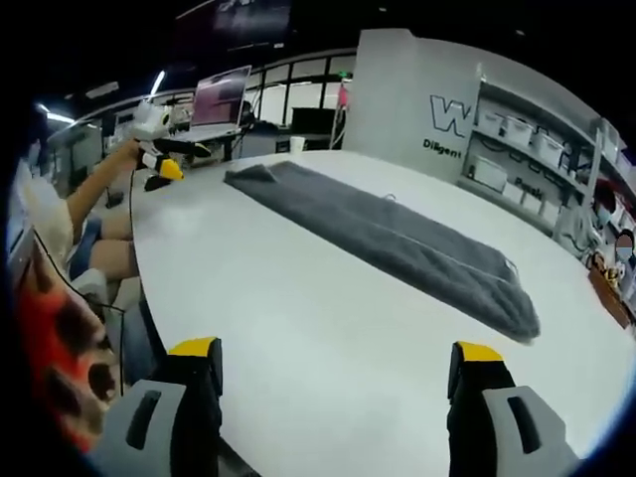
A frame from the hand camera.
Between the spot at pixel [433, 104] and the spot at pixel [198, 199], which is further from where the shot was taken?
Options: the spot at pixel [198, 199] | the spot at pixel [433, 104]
the spot at pixel [433, 104]

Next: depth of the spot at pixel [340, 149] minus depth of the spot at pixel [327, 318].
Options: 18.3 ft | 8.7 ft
8.7 ft

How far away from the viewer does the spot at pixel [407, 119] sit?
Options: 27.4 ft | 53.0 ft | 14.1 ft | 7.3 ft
7.3 ft

